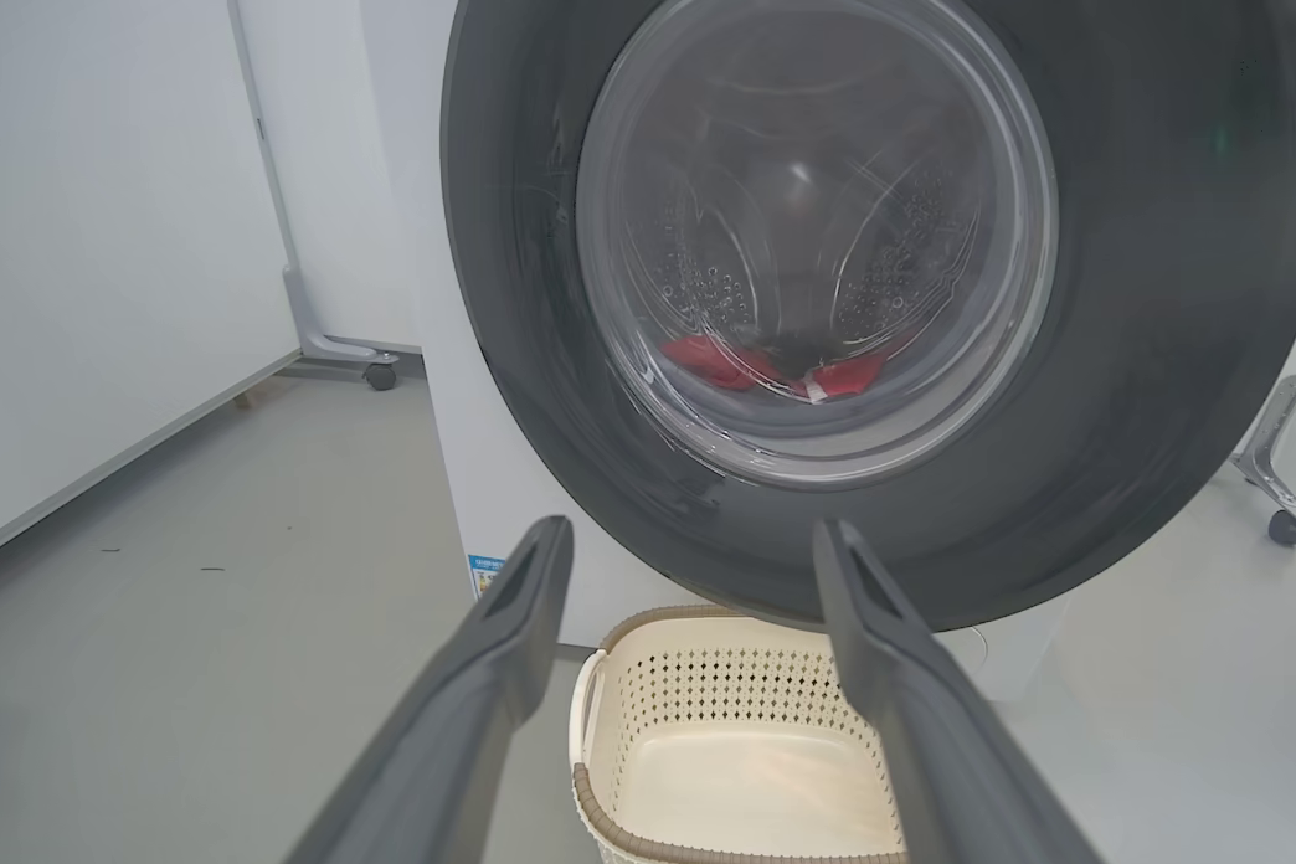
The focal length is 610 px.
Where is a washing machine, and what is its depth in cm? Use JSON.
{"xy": [867, 256], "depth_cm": 46.6}
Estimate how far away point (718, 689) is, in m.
0.614
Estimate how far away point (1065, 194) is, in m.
0.357
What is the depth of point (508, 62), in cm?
37.3
